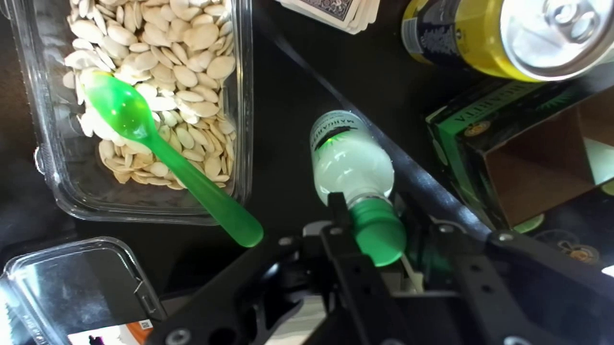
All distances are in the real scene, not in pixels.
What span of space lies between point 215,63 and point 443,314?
204 mm

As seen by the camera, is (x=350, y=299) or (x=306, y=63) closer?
(x=350, y=299)

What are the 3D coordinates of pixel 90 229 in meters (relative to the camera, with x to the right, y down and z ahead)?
(-0.207, 0.052, 0.334)

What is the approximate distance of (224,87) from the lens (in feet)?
0.779

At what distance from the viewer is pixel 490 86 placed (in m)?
0.267

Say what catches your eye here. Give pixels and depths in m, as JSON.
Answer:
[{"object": "seed tub", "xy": [243, 120], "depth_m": 0.234}, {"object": "spoon", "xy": [178, 163], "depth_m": 0.240}, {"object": "can", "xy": [485, 33], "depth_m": 0.154}, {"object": "box", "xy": [532, 167], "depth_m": 0.247}, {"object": "bottle", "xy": [353, 167], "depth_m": 0.191}]

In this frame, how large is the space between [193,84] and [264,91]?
0.226 ft

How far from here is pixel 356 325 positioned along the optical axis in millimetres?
76

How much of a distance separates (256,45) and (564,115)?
0.707 feet

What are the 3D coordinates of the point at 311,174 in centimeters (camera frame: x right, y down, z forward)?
(0.2, -0.1, 32.4)

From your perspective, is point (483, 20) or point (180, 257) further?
point (180, 257)

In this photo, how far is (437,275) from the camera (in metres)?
0.123

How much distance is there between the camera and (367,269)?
9.7 centimetres

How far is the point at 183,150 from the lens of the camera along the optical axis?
0.265m

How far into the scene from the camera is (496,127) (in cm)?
21.4

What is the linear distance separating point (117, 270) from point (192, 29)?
9.85 inches

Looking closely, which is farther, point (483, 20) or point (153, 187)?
point (153, 187)

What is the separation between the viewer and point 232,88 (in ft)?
0.764
